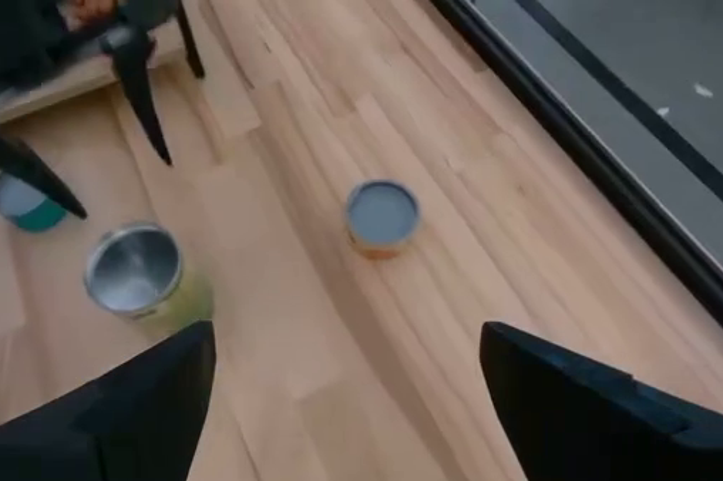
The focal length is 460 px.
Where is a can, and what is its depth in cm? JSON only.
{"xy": [145, 283], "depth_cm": 31.9}
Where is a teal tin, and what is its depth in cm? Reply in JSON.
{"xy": [19, 201], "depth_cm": 42.8}
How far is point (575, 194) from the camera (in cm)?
43.8
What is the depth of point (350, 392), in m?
0.372
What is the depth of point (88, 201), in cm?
45.9
